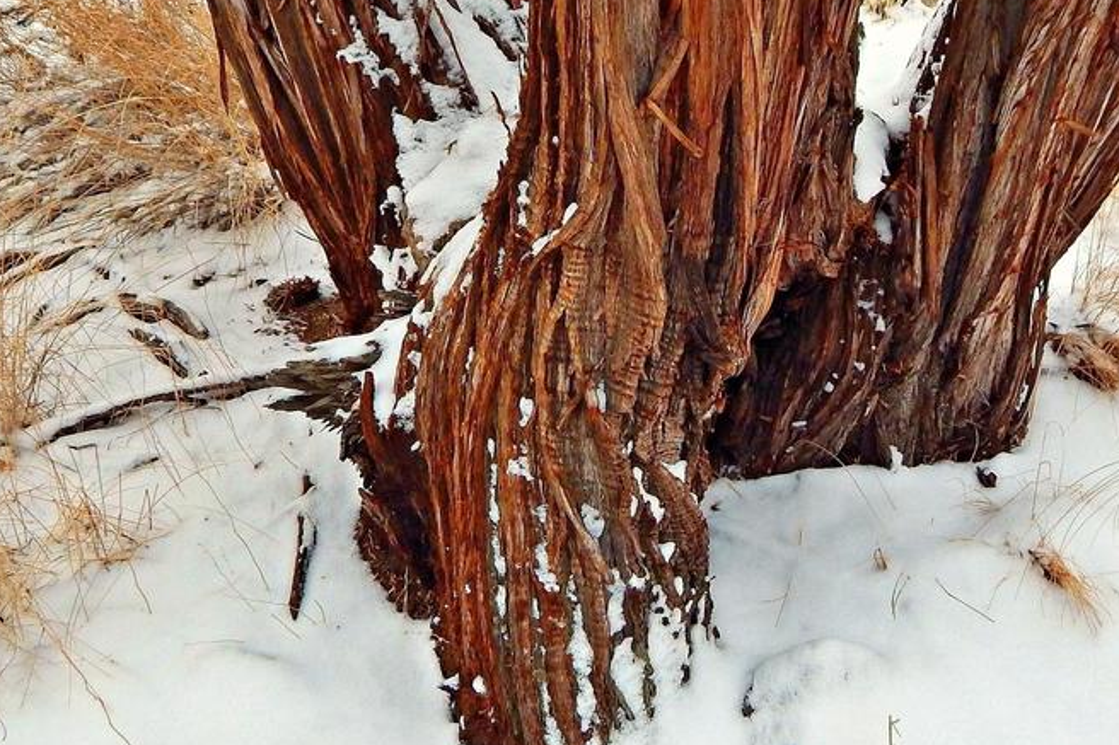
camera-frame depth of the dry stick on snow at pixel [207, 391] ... 127 centimeters
